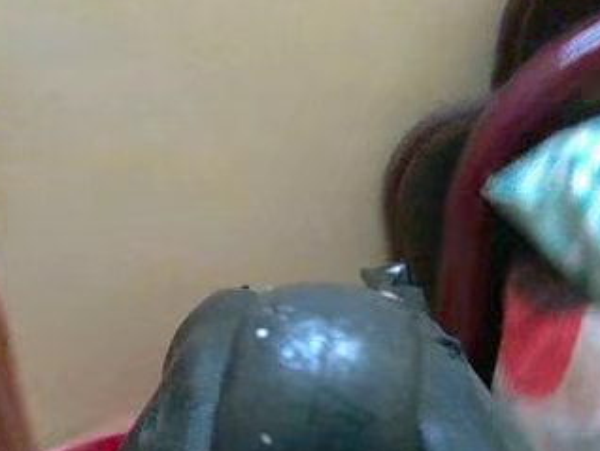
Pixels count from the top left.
How far does the spot at (580, 25) lie from the point of view of this shot?
a) 0.20 metres
b) 0.36 metres
c) 1.19 metres
d) 0.65 metres
d
The spot at (531, 317) is how far from the camera?
a) 0.62 metres
b) 0.30 metres
a
Is the spot at (125, 168) more than 0.53 metres from where the picture was taken?
a) Yes
b) No
a
distance from camera to the spot at (450, 151)?
a) 0.41 metres
b) 0.73 metres
b
Which one's nearer, the spot at (482, 76) or the spot at (272, 342)?
a) the spot at (482, 76)
b) the spot at (272, 342)
b
